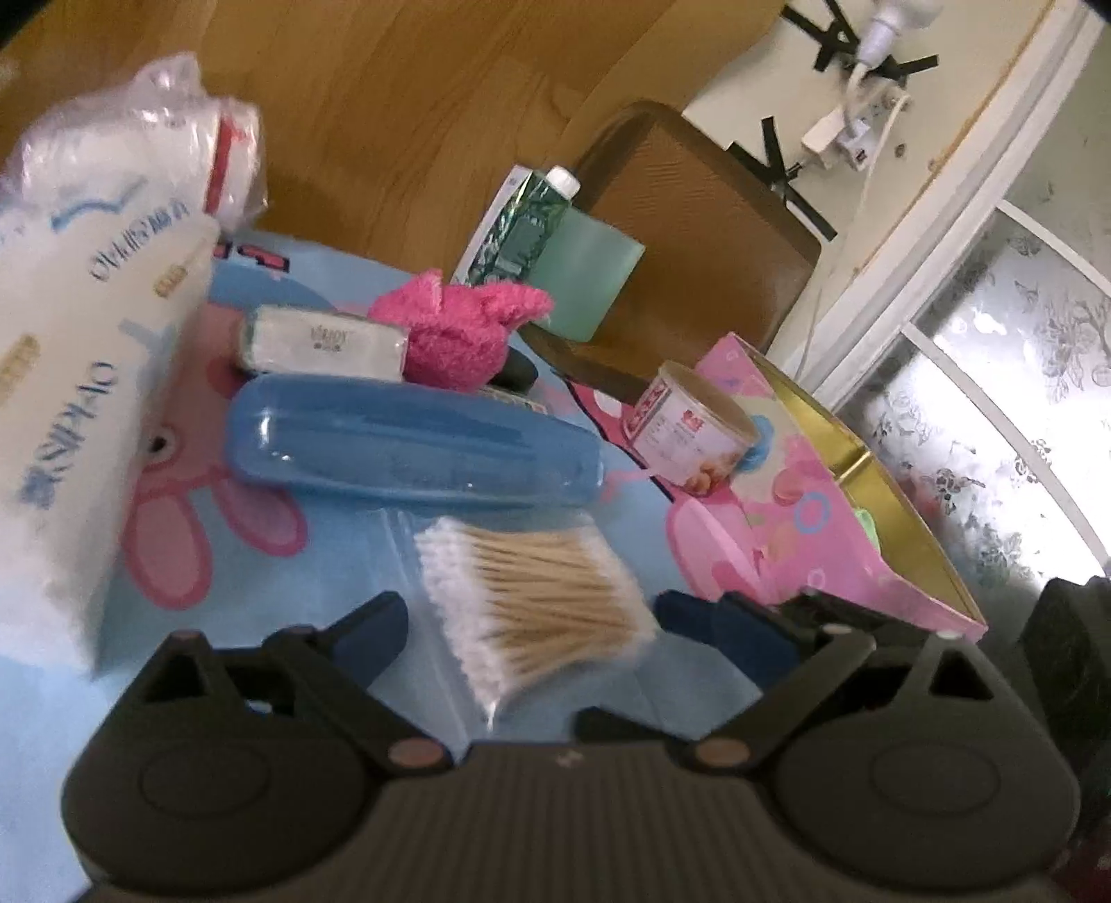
Which of the blue plastic case at (416, 444) or the small white packet at (320, 343) could be photographed in full against the smaller backdrop?
the small white packet
If you need the shorter item, which of the small white packet at (320, 343) or the blue plastic case at (416, 444) should you not choose?
the blue plastic case
